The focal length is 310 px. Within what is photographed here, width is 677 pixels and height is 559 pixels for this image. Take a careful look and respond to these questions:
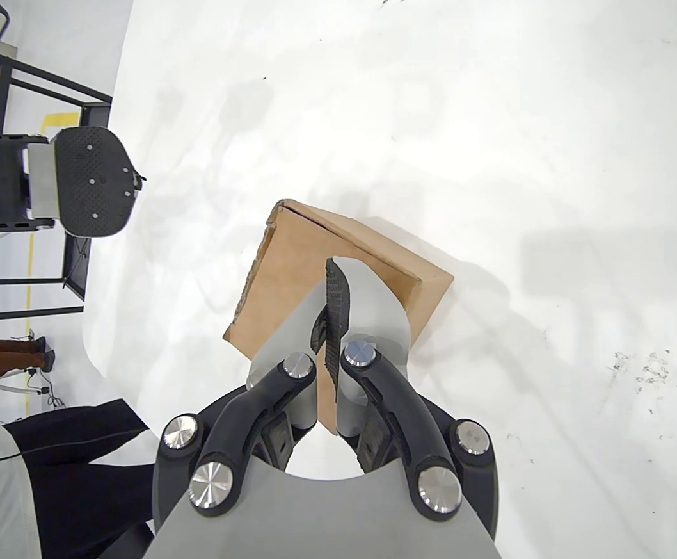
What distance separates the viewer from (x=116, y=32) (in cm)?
169.7

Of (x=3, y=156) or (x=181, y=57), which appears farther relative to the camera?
(x=181, y=57)

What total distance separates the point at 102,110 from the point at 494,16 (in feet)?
4.700

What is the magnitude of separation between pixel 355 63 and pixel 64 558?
3.367ft

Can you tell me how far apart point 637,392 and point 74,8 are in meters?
3.477

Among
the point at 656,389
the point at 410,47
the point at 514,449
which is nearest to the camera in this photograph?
the point at 656,389

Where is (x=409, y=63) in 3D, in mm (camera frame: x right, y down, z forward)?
(45, -141, 194)

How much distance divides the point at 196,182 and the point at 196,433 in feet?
0.965

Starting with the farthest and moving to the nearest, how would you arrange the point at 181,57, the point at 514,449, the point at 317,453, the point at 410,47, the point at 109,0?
1. the point at 109,0
2. the point at 181,57
3. the point at 317,453
4. the point at 410,47
5. the point at 514,449

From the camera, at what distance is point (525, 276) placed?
16.5 cm

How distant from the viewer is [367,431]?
0.265 ft

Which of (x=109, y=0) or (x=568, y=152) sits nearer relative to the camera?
(x=568, y=152)

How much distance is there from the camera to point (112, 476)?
2.452ft

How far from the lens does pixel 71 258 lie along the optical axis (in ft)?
4.322

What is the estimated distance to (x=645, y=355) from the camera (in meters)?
0.138

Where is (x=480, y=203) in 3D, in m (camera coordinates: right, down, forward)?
(0.081, -0.043, 0.176)

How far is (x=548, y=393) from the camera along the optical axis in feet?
0.525

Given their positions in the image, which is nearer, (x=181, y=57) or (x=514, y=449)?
(x=514, y=449)

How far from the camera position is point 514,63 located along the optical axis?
163 millimetres

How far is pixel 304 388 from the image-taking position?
0.253 feet

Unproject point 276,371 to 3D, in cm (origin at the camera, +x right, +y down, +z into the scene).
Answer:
(-1.7, 2.4, 7.9)

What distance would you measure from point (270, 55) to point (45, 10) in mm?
3821

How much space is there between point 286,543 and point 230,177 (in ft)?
0.937
